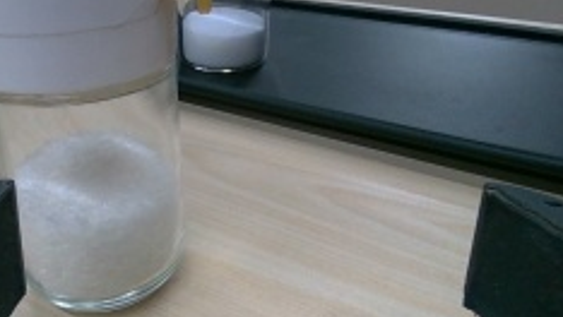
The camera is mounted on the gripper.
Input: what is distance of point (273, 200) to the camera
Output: 23.1 centimetres
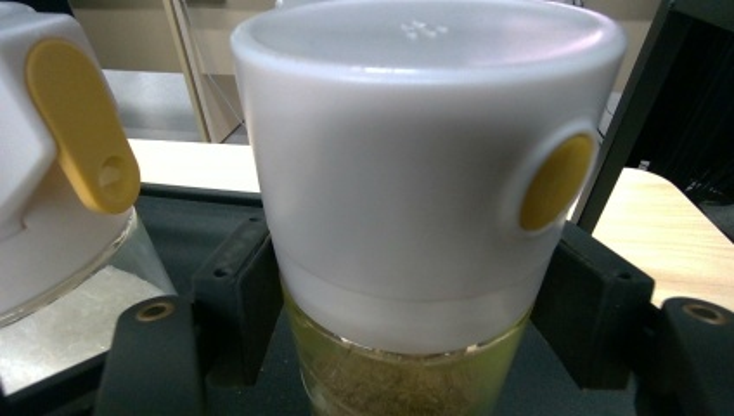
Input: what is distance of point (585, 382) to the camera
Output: 7.2 centimetres
